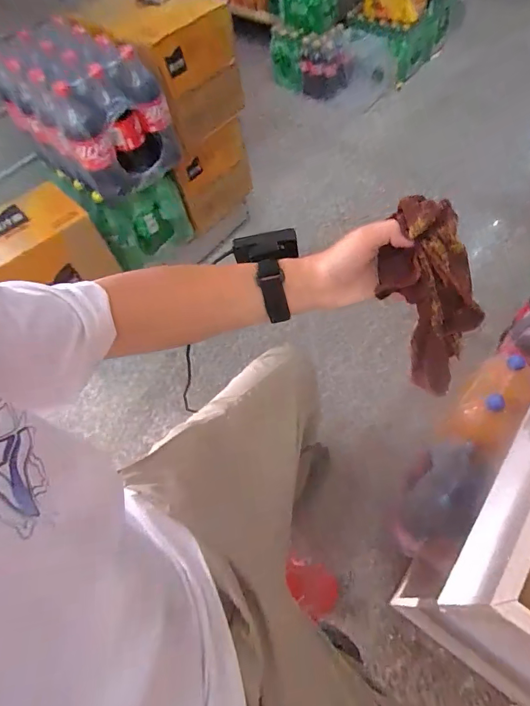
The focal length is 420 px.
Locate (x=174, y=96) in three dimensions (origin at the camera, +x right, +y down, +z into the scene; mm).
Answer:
(-208, -612, 1001)

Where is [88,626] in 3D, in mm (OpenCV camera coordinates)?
(-107, 170, 281)

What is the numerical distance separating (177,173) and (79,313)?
92.6 centimetres

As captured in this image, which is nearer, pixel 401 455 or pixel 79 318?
pixel 79 318

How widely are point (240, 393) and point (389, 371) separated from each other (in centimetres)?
68.7

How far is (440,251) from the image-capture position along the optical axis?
1.176 ft

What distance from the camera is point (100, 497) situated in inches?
13.86

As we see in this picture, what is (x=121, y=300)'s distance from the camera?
0.407 m

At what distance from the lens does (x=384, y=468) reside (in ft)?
3.614

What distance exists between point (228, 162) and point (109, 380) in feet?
2.568

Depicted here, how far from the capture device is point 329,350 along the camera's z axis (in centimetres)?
127.2

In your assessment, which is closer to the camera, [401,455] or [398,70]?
[401,455]

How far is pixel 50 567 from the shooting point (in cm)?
27.3

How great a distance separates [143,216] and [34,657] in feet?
3.661

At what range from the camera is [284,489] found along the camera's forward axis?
612 millimetres

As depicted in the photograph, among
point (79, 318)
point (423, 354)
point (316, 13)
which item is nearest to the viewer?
point (79, 318)

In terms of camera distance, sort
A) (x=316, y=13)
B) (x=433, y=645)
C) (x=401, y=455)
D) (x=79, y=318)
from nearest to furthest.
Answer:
(x=79, y=318) < (x=433, y=645) < (x=401, y=455) < (x=316, y=13)

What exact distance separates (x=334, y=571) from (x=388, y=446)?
0.339 metres

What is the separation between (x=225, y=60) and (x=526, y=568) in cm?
123.9

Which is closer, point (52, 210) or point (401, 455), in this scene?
point (52, 210)

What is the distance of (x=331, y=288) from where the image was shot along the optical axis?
408 mm

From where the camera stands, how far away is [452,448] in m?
0.723

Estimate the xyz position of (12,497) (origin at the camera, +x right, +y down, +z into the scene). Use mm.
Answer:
(-148, 85, 271)
